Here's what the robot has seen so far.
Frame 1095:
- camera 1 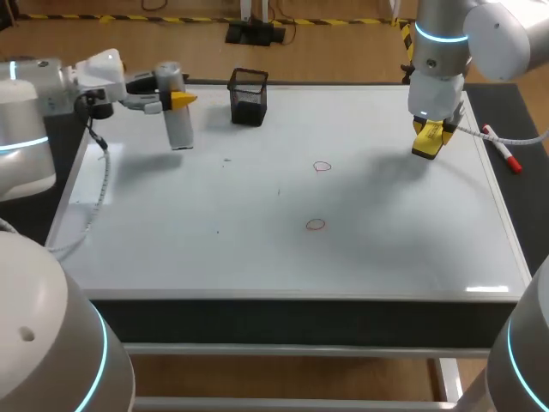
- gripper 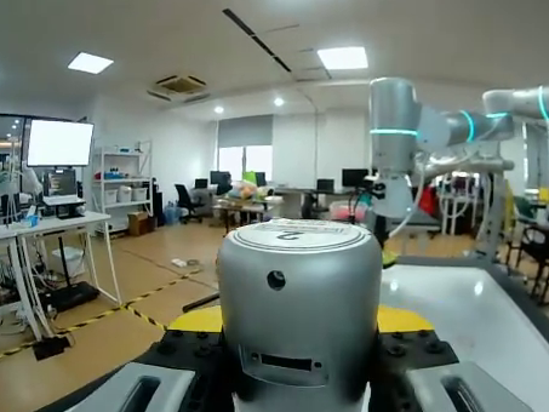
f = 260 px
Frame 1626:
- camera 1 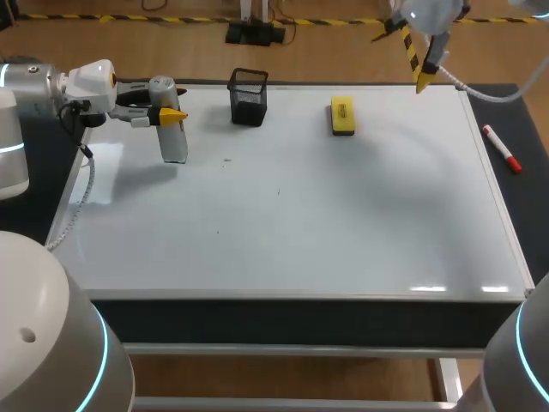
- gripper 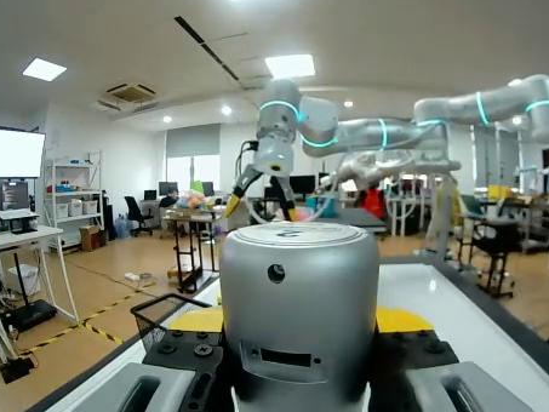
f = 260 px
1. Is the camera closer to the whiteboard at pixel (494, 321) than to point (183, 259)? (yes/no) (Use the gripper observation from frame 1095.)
yes
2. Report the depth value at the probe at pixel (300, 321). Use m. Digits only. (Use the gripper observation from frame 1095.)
0.06
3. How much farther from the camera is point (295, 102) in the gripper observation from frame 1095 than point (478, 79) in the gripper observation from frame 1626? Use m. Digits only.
2.08
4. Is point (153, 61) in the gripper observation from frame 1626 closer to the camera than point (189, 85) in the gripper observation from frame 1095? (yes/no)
yes
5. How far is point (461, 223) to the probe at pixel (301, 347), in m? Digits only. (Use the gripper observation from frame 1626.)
2.78
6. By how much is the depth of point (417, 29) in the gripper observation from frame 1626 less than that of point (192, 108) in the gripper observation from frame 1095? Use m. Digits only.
2.99
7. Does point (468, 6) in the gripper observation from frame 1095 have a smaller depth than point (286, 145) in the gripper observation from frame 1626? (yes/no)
no
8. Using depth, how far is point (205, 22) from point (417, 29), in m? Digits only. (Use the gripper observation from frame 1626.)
2.16
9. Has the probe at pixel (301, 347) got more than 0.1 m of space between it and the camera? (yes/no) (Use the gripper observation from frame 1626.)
no
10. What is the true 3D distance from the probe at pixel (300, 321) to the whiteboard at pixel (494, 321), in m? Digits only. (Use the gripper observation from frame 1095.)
0.49
